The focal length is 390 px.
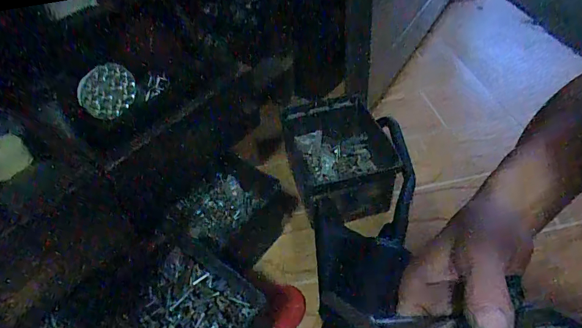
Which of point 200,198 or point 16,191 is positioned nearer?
point 16,191

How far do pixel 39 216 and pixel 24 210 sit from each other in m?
0.020

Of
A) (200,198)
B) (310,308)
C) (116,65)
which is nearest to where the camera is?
(116,65)

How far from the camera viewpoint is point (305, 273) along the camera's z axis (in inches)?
26.67

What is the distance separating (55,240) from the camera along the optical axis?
531 mm

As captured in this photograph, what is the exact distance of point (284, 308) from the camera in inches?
24.98

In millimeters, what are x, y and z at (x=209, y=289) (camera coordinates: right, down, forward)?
(-116, 178, 557)

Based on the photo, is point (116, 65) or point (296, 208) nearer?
point (116, 65)

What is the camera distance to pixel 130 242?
580 mm

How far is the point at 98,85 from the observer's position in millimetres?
577

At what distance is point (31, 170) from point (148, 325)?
0.265 m

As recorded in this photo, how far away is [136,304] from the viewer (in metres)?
0.549

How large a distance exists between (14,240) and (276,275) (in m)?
0.383

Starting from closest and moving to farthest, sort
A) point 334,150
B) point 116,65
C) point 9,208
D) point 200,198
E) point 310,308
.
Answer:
point 9,208
point 116,65
point 310,308
point 200,198
point 334,150

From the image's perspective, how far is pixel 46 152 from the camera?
54.4 cm

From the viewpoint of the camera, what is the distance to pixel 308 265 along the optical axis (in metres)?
0.692

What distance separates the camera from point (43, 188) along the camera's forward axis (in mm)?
537

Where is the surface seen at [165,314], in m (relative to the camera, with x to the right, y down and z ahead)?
(-0.175, 0.209, 0.544)

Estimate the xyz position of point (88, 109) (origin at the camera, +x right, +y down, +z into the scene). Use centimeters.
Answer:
(-30.1, -8.1, 58.3)

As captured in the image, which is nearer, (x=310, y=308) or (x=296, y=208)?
(x=310, y=308)

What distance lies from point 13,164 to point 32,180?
31mm

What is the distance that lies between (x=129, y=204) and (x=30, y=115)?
178 mm

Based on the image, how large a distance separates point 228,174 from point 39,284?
31.8cm
